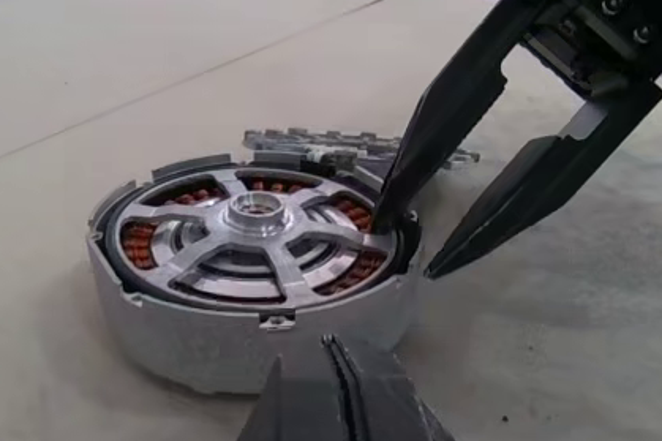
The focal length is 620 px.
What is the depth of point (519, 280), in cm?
19.1
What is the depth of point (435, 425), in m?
0.071
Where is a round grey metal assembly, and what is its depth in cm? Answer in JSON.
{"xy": [226, 261], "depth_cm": 15.7}
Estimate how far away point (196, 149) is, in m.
0.280
